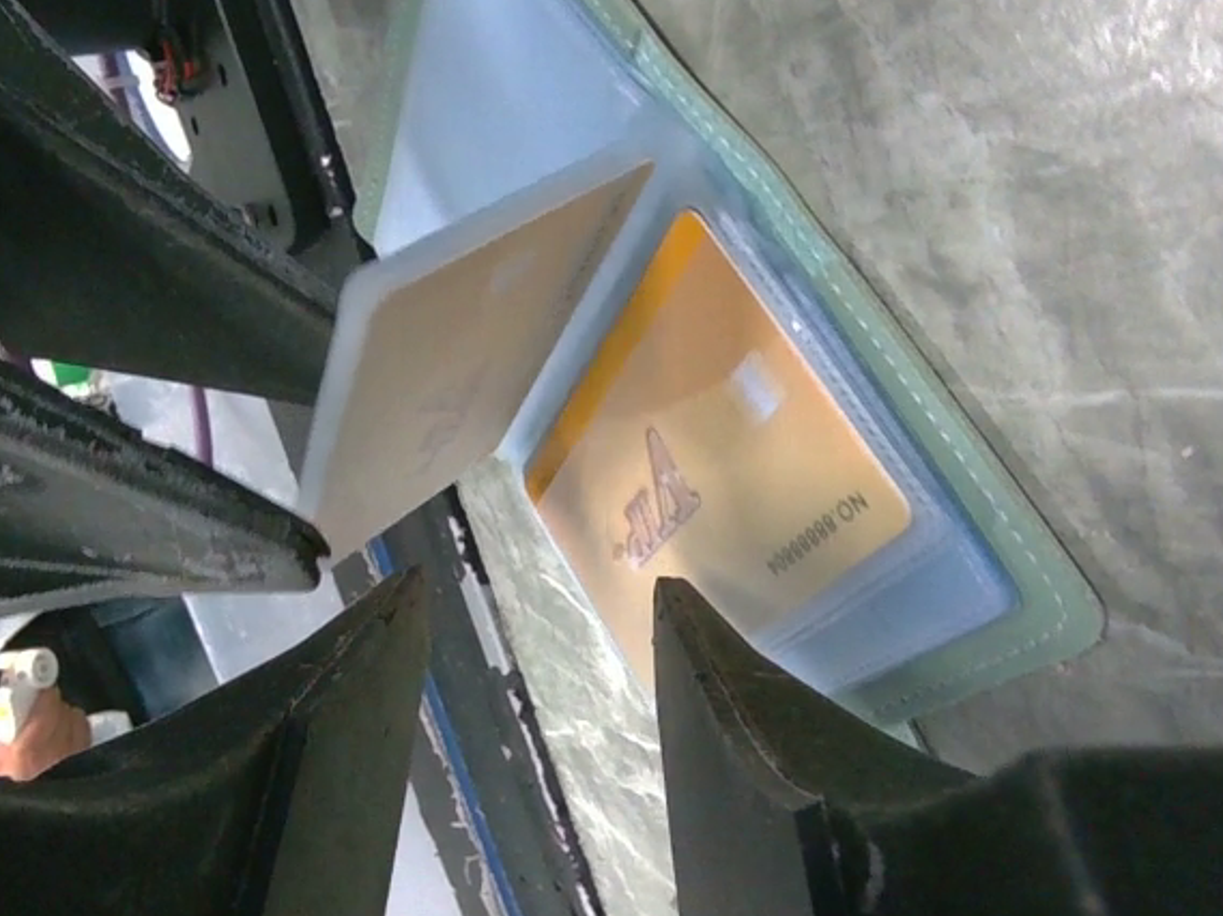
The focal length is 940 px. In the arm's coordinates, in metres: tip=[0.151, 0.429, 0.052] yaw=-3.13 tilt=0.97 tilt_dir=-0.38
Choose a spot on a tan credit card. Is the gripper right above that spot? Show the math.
Tan credit card: pixel (703, 478)
Spot straight below the gripper: (666, 533)
Offset right in the picture ≈ 0.008 m
Offset up in the picture ≈ 0.015 m
Picture right, in the arm's axes = (cos(yaw), sin(yaw)) = (cos(-3.13), sin(-3.13)) = (-1.000, -0.012)
Picture up, in the arm's axes = (-sin(yaw), cos(yaw)) = (0.012, -1.000)
Move = offset right · picture right + offset up · picture up = 0.008 · (-1.000, -0.012) + 0.015 · (0.012, -1.000) = (-0.008, -0.015) m
Target = tip + move = (0.151, 0.429) + (-0.008, -0.015) = (0.143, 0.414) m
Distance to move = √((-0.008)² + (-0.015)²) = 0.017 m
Lined up (within 0.02 m)? 0.017 < 0.02, so yes
